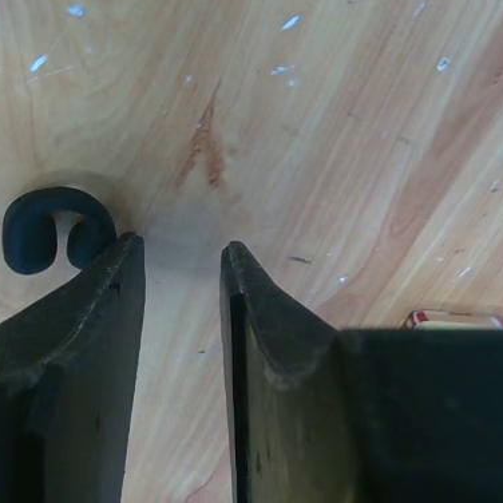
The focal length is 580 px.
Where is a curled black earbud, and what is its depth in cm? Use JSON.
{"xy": [39, 224], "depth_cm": 13.8}
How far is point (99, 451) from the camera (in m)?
0.092
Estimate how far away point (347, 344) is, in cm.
3.6
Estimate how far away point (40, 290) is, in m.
0.156
